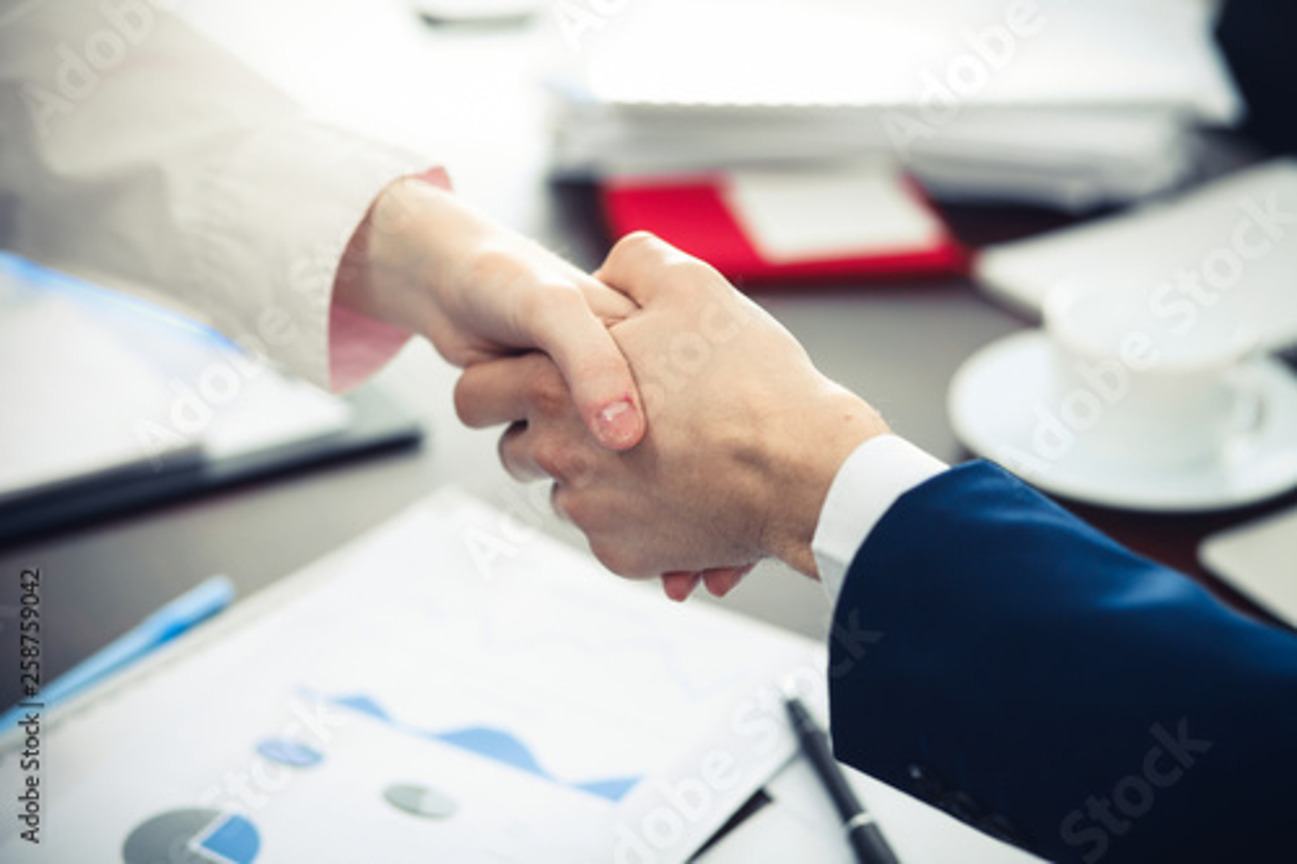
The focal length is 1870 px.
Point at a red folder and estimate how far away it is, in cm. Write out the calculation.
Location: (737, 252)
Endpoints: (603, 203), (966, 271)
Apparent size = √((966 − 603)² + (271 − 203)²) = 369 px
Actual size ≈ 19.3 cm
Depth = focal length × actual size ÷ apparent size = 1870 × 19.3 ÷ 369 = 97.8 cm
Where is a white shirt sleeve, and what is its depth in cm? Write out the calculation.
Location: (865, 502)
Endpoints: (821, 582), (906, 442)
Apparent size = √((906 − 821)² + (582 − 442)²) = 164 px
Actual size ≈ 5.7 cm
Depth = focal length × actual size ÷ apparent size = 1870 × 5.7 ÷ 164 = 65.0 cm
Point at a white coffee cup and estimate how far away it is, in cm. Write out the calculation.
Location: (1150, 374)
Endpoints: (1046, 328), (1259, 421)
Apparent size = √((1259 − 1046)² + (421 − 328)²) = 232 px
Actual size ≈ 10.0 cm
Depth = focal length × actual size ÷ apparent size = 1870 × 10.0 ÷ 232 = 80.6 cm
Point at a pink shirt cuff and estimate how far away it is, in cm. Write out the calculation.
Location: (367, 330)
Endpoints: (338, 390), (442, 169)
Apparent size = √((442 − 338)² + (390 − 169)²) = 244 px
Actual size ≈ 10.5 cm
Depth = focal length × actual size ÷ apparent size = 1870 × 10.5 ÷ 244 = 80.5 cm
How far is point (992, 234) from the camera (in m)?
1.003
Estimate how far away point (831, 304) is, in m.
0.939
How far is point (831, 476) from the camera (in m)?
0.673
